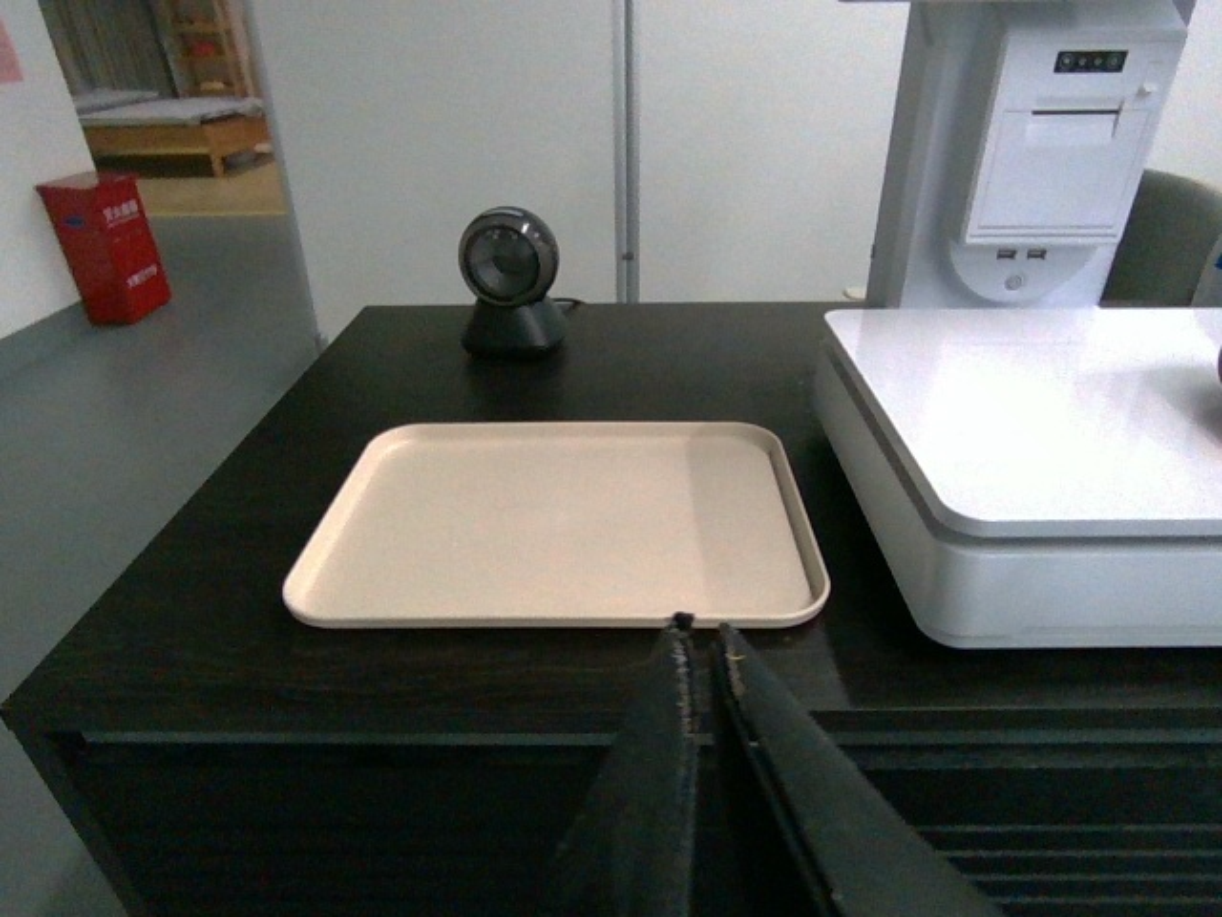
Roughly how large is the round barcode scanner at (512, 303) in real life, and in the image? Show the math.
True size: about 13.7 cm
Endpoints: (508, 206), (515, 357)
Size in the image = sqrt((515 - 508)^2 + (357 - 206)^2) = 151 px
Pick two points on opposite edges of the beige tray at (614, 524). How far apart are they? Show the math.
True size: about 30.5 cm
Endpoints: (319, 524), (808, 524)
Size in the image = 808 - 319 = 489 px
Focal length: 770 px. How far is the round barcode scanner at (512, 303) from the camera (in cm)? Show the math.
Depth = focal length * true size / size in the image = 770 * 13.7 / 151 = 69.9 cm
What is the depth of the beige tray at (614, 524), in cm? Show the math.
Depth = focal length * true size / size in the image = 770 * 30.5 / 489 = 48.0 cm
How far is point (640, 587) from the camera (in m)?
0.441
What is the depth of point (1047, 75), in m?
0.534
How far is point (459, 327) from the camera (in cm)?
80.7
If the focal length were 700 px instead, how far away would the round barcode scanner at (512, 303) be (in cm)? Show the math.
Depth = focal length * true size / size in the image = 700 * 13.7 / 151 = 63.5 cm
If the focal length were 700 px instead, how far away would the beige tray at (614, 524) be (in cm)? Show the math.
Depth = focal length * true size / size in the image = 700 * 30.5 / 489 = 43.7 cm
